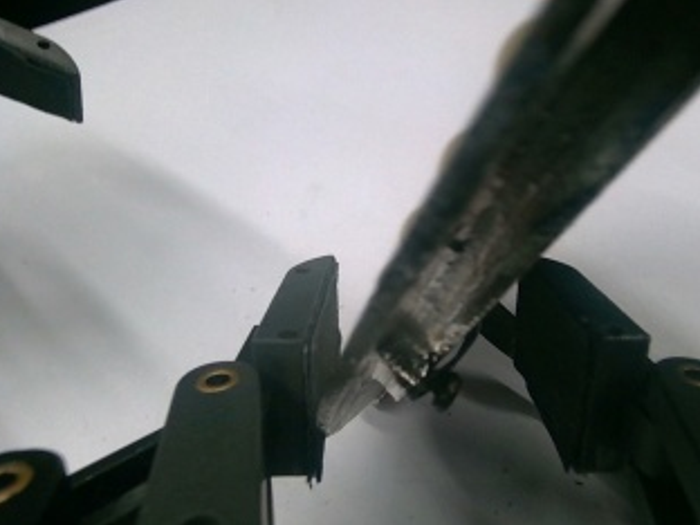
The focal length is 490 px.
Quick one: depth of the spot at pixel (88, 286) (centimetres)? Answer in a sentence.
The camera depth at the spot at pixel (88, 286) is 19.7 centimeters.
If I'm looking through this camera, how far away is the spot at pixel (146, 151) (centimetres)? Answer in a sentence.
In this image, the depth of the spot at pixel (146, 151) is roughly 25.7 centimeters.
How far away from the viewer does the spot at pixel (167, 200) sit (centimetres)? Answer in a sentence.
The distance between the lens and the spot at pixel (167, 200) is 22.8 centimeters.
Is the spot at pixel (438, 25) more remote from the camera than the spot at pixel (514, 438)? (Y/N)
Y
